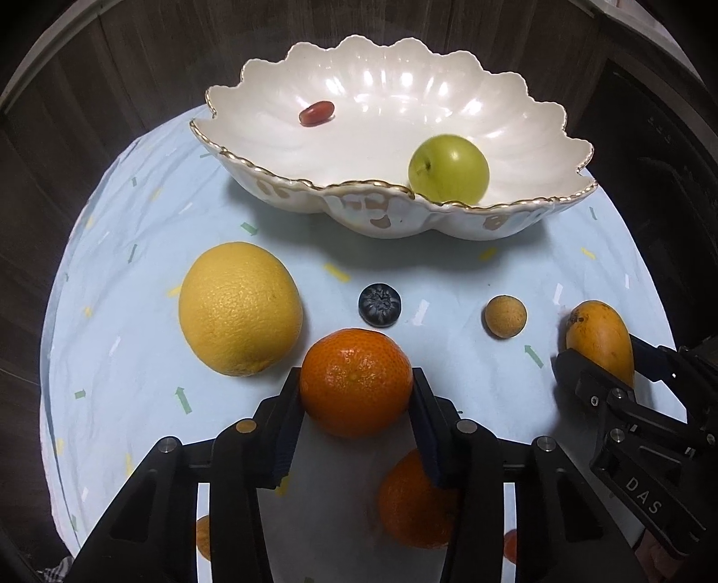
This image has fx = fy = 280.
Operator: How far back from the lens is the point at (466, 322), in meters?
Robot: By my estimate, the point at (466, 322) is 0.138 m from the camera.
Operator: What's the range from the camera to the point at (364, 279), in meters?
Robot: The range from the camera to the point at (364, 279) is 0.148 m.
Operator: Which lies at a shorter distance from the camera: the point at (231, 360) or the point at (292, 214)?
Robot: Of the two, the point at (231, 360) and the point at (292, 214), the one nearest the camera is the point at (231, 360).
Operator: Distance, the point at (231, 360) to the point at (292, 214), in meters?
Robot: Measured in 3D, the distance from the point at (231, 360) to the point at (292, 214) is 0.106 m.
Operator: Which object lies further away from the lens, the point at (350, 147) or the point at (347, 460)?
Robot: Comparing how far the point at (350, 147) and the point at (347, 460) are from the camera, the farther is the point at (350, 147).
Operator: Along the viewing direction, how far away is the point at (316, 489), in meters?
Robot: The depth at the point at (316, 489) is 0.104 m.
